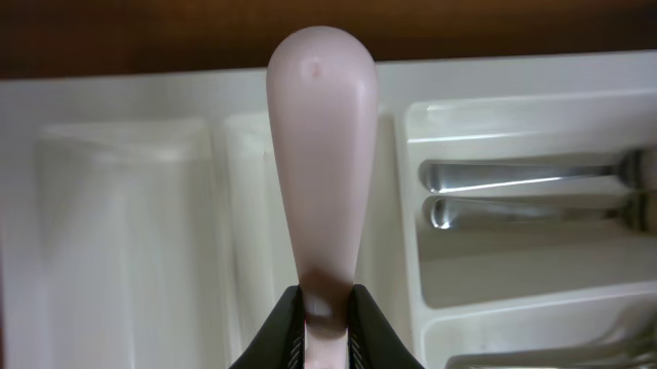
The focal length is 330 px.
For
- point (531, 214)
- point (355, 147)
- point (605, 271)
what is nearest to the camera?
point (355, 147)

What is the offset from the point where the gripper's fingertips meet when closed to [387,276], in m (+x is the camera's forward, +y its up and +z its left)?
(0.065, -0.010, -0.029)

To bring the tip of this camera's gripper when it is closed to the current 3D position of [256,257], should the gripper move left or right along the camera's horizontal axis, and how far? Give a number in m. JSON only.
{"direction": "left", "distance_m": 0.041}

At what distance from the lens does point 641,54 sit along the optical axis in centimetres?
16.7

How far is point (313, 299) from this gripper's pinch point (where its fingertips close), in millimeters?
4

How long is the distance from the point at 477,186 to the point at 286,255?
0.121 meters

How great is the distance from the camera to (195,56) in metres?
0.198

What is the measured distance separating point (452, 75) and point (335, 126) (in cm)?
11.3

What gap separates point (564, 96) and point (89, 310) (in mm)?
265

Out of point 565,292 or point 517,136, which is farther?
point 517,136

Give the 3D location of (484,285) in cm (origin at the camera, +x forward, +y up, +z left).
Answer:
(17.0, -5.1, -7.9)

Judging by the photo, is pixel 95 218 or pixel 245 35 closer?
pixel 95 218

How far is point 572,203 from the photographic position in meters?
0.206

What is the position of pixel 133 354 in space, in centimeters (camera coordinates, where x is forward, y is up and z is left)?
(18.6, -9.6, 11.0)

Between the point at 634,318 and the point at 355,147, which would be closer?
the point at 355,147

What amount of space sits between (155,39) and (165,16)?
15mm

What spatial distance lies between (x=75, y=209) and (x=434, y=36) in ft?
0.742

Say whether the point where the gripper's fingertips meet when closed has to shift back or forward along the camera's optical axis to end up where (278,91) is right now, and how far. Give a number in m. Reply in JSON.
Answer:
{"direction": "back", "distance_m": 0.025}

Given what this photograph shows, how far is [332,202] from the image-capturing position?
3.16 inches

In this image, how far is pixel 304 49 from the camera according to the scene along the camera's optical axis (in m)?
0.067

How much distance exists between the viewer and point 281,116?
7.2cm

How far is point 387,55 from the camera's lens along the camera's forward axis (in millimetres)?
208

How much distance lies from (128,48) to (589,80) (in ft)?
0.828

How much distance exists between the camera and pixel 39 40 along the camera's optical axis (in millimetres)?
191

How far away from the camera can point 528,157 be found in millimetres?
208

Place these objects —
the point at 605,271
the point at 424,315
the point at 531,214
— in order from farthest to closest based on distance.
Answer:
the point at 531,214 → the point at 605,271 → the point at 424,315

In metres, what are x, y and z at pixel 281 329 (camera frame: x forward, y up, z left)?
(0.068, -0.029, 0.010)
